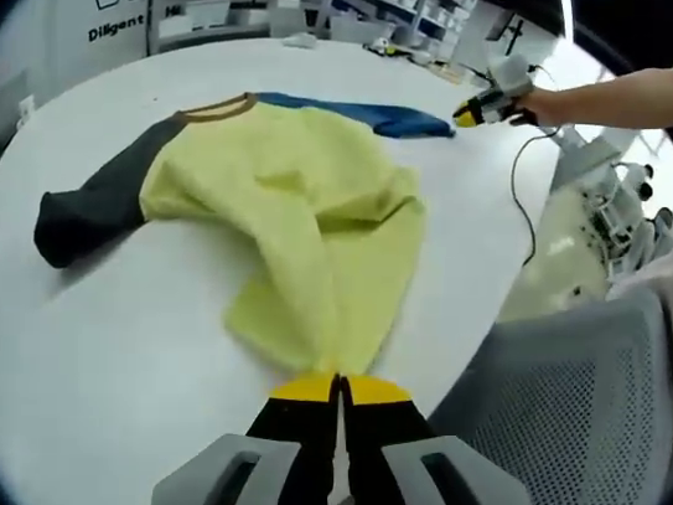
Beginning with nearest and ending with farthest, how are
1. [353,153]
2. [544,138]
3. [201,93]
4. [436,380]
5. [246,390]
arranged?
[246,390]
[436,380]
[353,153]
[201,93]
[544,138]

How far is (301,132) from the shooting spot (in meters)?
0.311

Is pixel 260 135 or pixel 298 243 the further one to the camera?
pixel 260 135

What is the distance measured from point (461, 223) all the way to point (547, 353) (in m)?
0.183

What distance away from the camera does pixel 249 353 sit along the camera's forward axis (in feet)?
0.512

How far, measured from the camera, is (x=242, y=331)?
0.160 m

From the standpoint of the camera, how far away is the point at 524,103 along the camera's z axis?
12.22 inches

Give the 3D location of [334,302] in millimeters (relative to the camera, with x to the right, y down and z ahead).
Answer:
(-2, 34, 177)

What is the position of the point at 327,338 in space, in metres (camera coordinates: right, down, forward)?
(-0.006, 0.055, 0.163)

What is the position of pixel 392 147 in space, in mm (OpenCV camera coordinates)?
(81, -154, 358)

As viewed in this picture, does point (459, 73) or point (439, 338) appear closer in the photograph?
point (439, 338)

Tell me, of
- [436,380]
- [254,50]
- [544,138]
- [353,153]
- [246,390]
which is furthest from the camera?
[544,138]

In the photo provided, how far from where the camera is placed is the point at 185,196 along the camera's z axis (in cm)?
20.5

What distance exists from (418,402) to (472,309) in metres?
0.105

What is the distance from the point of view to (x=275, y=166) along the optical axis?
247mm

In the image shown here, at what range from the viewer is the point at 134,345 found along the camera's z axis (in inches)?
5.28

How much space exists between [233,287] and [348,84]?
53.9 centimetres

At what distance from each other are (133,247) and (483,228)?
380 mm

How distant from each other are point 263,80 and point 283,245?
0.464 metres

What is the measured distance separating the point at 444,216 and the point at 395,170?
80mm

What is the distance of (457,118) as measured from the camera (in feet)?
1.368

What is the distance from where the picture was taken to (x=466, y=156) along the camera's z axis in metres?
0.418

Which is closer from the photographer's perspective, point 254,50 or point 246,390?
point 246,390
